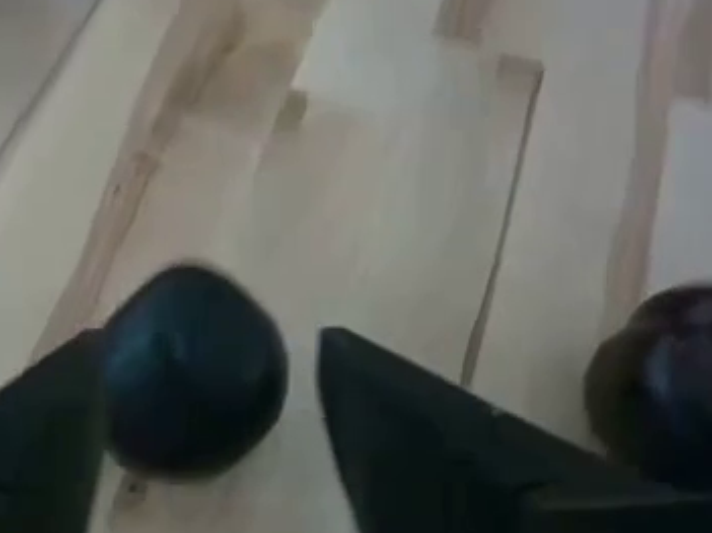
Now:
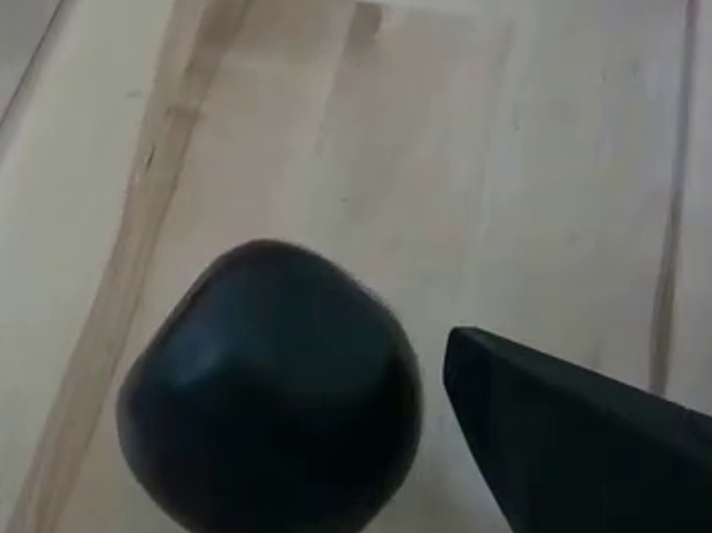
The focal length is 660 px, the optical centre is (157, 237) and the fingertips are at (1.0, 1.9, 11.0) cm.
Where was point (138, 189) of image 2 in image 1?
[106, 210]
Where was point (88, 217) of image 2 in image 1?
[64, 230]
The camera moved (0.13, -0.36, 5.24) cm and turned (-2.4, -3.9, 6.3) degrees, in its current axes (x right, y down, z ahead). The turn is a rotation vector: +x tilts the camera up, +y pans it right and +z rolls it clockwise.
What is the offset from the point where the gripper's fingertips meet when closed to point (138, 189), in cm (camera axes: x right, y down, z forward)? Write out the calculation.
In image 1: (106, 210)
Lens distortion: small
Without the rotation = (106, 210) rotated by (2.4, 3.9, -6.3) degrees = (147, 186)
Parallax in x = 147 - 138 = 9 px, too small to triangulate
Depth by eye ≈ 18.4 cm
Right of the camera = (x - centre x) * depth / focal length = (138 - 157) * 18.4 / 660 = -0.5 cm
Down from the camera = (y - centre y) * depth / focal length = (189 - 237) * 18.4 / 660 = -1.3 cm
Offset = (right, down, depth) - fingertips = (-0.5, -1.3, 18.4) - (1.0, 1.9, 11.0) = (-1.5, -3.2, 7.4) cm
Would closing now pinch that exact spot? no
